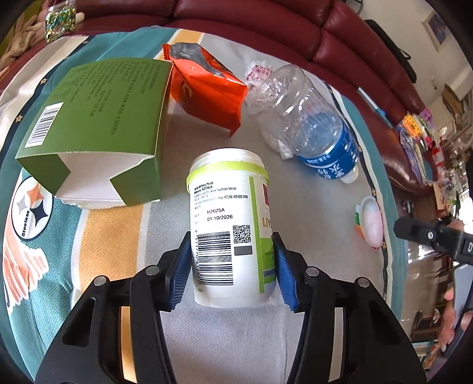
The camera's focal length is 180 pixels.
With a gradient filter shading the lower part of the frame, which of the red snack wrapper seen at (207, 91) or the white jar seen at (233, 272) receives heavier shading?
[A] the red snack wrapper
[B] the white jar
=> [B]
Which side edge, left or right, would the green box seen at (91, 146) leave the frame through if it took the shortest horizontal path out?
[A] right
[B] left
=> [B]
